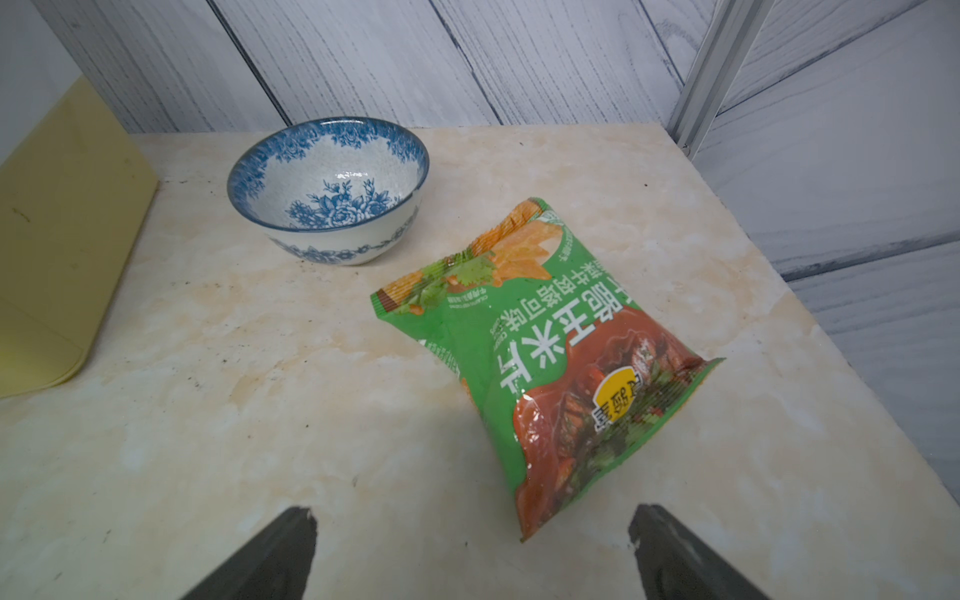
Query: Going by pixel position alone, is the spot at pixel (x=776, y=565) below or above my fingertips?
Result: Below.
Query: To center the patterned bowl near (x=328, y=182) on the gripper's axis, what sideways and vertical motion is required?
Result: Left by 4.4 inches, up by 2.4 inches.
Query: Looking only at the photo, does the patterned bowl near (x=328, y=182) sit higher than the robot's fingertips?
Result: Yes.
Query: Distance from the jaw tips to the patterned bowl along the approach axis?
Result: Approx. 7.9 inches.
